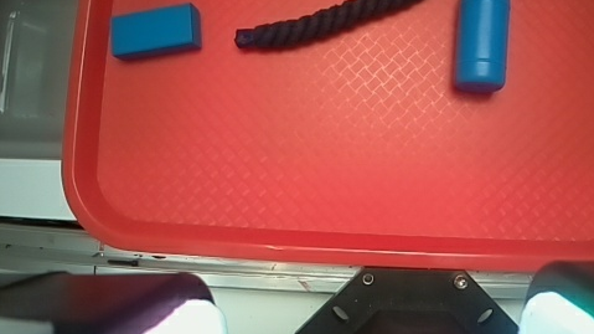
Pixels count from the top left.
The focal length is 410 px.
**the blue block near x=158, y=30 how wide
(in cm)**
roughly 3.2 centimetres

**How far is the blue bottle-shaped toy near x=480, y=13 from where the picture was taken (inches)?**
roughly 10.4 inches

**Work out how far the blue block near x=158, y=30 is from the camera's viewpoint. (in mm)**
roughly 279 millimetres

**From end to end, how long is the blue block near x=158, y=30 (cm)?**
roughly 6.6 centimetres

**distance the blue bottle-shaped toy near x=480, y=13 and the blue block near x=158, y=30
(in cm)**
roughly 22.0 centimetres

